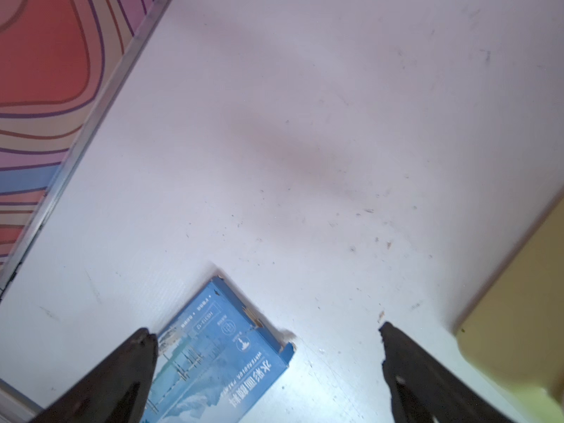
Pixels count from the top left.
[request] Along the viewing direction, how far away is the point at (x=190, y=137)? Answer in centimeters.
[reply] Around 23.0 centimeters.
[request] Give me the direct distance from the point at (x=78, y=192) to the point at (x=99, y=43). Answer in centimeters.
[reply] 14.6 centimeters
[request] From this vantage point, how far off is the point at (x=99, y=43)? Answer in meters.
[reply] Estimated at 0.229 meters.
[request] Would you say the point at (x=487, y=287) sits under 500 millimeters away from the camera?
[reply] Yep.
